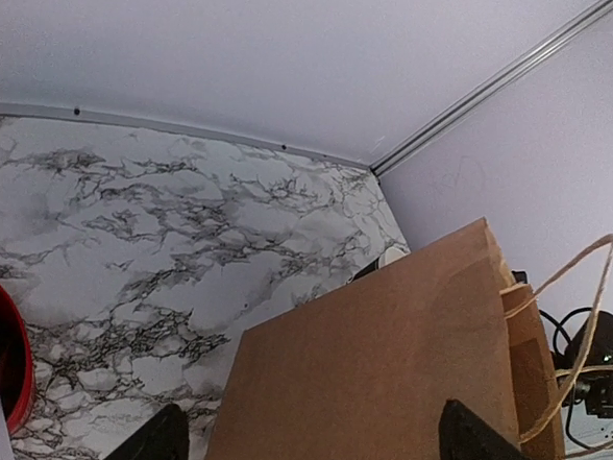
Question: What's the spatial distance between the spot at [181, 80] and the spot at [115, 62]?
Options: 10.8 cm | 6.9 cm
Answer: 10.8 cm

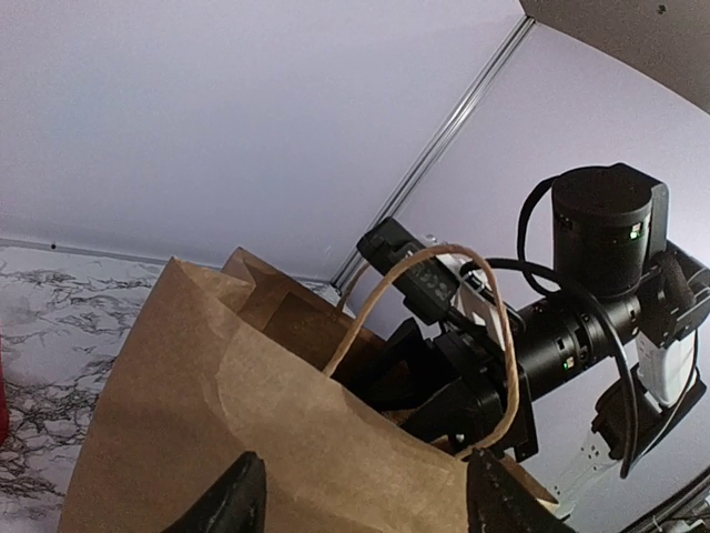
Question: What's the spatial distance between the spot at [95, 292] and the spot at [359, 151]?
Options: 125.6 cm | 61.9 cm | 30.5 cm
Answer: 61.9 cm

